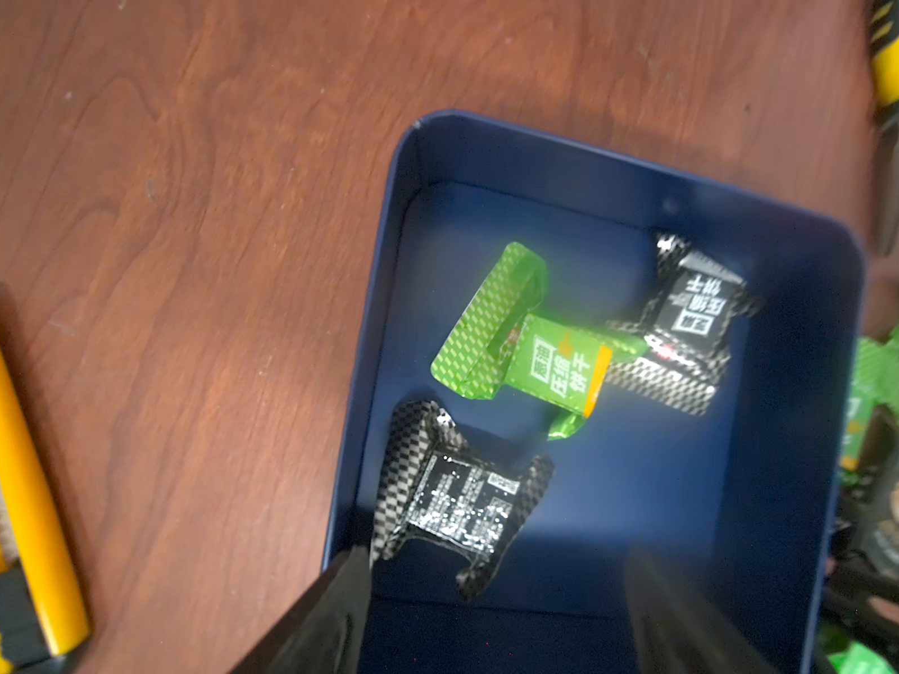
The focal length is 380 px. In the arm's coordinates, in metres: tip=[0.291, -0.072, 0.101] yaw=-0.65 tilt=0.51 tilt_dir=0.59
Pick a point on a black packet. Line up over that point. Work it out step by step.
Black packet: at (450, 499)
Going straight down, the gripper lands at: (474, 471)
Offset right in the picture: about -0.010 m
Offset up in the picture: about -0.011 m
Picture right, in the arm's axes = (cos(yaw), sin(yaw)) = (cos(-0.65), sin(-0.65)) = (0.796, -0.605)
Picture up, in the arm's axes = (-sin(yaw), cos(yaw)) = (0.605, 0.796)
Move = offset right * picture right + offset up * picture up = -0.010 * (0.796, -0.605) + (-0.011) * (0.605, 0.796) = (-0.015, -0.003) m
Goal = tip + move = (0.291, -0.072) + (-0.015, -0.003) = (0.276, -0.075) m
Length of the move = sqrt((-0.015)^2 + (-0.003)^2) = 0.015 m
Already lined up (within 0.02 m)? 0.015 < 0.02, so yes
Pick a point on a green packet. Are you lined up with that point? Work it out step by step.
Green packet: at (506, 345)
Going straight down, the gripper lands at: (474, 471)
Offset right in the picture: about 0.015 m
Offset up in the picture: about 0.051 m
Picture right, in the arm's axes = (cos(yaw), sin(yaw)) = (cos(-0.65), sin(-0.65)) = (0.796, -0.605)
Picture up, in the arm's axes = (-sin(yaw), cos(yaw)) = (0.605, 0.796)
Move = offset right * picture right + offset up * picture up = 0.015 * (0.796, -0.605) + 0.051 * (0.605, 0.796) = (0.043, 0.032) m
Goal = tip + move = (0.291, -0.072) + (0.043, 0.032) = (0.334, -0.040) m
Length of the move = sqrt(0.043^2 + 0.032^2) = 0.054 m
Lined up (within 0.02 m)? 0.054 >= 0.02, so no
